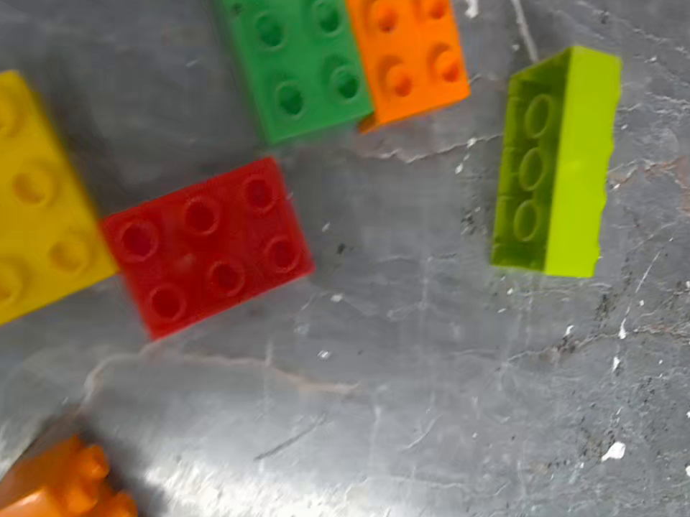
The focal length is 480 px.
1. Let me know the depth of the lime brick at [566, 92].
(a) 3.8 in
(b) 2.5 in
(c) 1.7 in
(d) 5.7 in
d
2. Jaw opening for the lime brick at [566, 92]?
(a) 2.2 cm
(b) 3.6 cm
b
